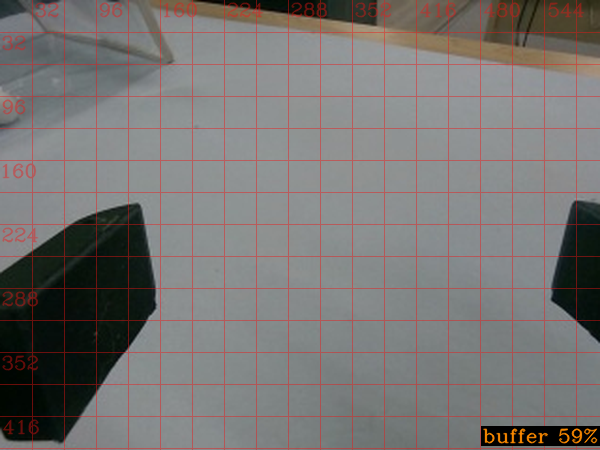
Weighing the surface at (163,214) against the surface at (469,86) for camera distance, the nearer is the surface at (163,214).
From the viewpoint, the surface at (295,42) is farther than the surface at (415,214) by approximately 19.8 cm.
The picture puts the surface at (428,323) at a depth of 17.4 cm.
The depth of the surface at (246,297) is 19.6 cm.
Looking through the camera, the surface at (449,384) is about 15.4 cm away.
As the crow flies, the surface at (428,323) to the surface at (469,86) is 23.1 cm.
